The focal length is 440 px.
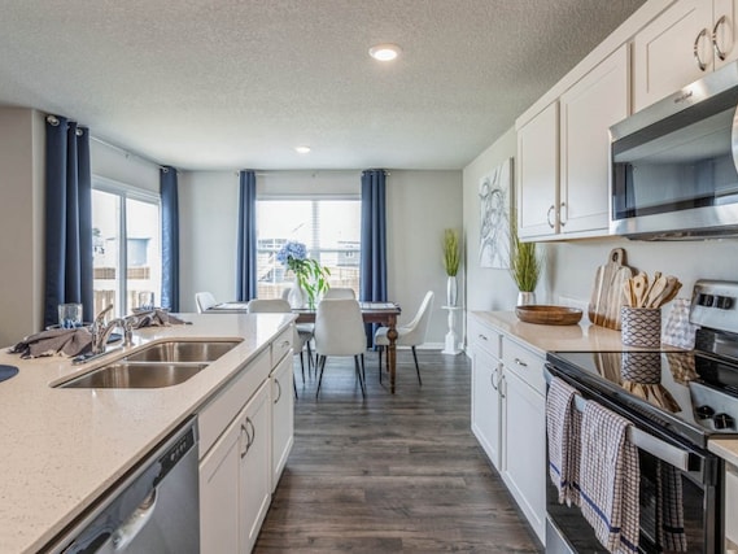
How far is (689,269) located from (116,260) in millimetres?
5070

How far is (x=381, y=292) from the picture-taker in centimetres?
578

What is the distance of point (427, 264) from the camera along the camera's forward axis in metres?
5.94

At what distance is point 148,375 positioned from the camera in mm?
1627

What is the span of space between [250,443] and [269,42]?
6.59 feet

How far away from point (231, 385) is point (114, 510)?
695 millimetres

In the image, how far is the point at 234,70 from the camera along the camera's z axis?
268 centimetres

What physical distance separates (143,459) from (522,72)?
2872mm

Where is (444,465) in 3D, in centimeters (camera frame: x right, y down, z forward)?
(44, 111, 263)

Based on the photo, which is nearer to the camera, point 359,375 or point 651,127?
point 651,127

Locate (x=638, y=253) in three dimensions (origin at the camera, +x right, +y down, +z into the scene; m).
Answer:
(1.31, -0.11, 2.20)

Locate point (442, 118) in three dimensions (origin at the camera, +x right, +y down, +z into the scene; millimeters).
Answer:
(608, -1313, 3690)

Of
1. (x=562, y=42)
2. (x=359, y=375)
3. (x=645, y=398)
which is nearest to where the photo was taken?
(x=645, y=398)

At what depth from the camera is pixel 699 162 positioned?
4.47ft

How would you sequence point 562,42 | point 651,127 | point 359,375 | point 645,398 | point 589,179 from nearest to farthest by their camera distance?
point 645,398
point 651,127
point 589,179
point 562,42
point 359,375

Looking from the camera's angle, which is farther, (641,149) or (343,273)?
(343,273)

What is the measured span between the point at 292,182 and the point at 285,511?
4535 mm

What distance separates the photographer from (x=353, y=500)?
7.36ft

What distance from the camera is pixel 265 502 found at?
1.95m

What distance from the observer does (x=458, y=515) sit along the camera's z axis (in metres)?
2.13

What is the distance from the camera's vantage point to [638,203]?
1.64 metres

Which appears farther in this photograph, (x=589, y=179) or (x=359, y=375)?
(x=359, y=375)

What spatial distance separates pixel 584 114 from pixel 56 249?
3.87 metres
